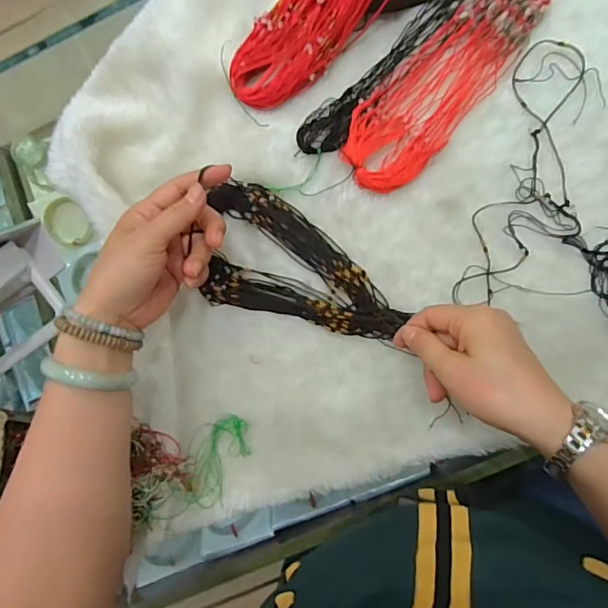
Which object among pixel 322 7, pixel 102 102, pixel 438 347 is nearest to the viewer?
pixel 438 347

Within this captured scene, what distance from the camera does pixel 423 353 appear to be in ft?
1.184

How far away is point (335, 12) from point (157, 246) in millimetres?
252

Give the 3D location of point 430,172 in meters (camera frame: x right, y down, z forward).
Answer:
(0.112, -0.116, 0.417)

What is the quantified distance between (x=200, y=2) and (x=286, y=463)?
422 mm

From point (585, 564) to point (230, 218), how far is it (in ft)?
1.237

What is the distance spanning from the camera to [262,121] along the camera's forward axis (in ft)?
1.401

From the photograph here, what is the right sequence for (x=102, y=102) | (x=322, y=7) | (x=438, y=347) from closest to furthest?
(x=438, y=347) → (x=322, y=7) → (x=102, y=102)

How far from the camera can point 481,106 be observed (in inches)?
16.01

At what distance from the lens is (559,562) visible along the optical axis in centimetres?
32.0

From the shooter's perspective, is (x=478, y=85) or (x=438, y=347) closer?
(x=438, y=347)

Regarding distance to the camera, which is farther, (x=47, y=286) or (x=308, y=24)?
(x=47, y=286)

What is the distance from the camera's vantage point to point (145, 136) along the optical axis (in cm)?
45.3

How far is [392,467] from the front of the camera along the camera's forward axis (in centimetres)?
42.8

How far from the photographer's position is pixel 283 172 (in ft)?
1.414

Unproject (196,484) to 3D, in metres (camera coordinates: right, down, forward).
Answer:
(-0.094, 0.157, 0.447)

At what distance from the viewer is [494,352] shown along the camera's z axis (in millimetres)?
317

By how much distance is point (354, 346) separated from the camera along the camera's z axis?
436 millimetres

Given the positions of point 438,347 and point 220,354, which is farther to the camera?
point 220,354

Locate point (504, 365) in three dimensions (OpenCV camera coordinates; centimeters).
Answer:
(12.9, 3.9, 31.3)

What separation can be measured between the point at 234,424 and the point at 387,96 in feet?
1.050

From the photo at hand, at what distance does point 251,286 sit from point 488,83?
0.274m

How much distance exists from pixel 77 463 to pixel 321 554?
0.583 ft
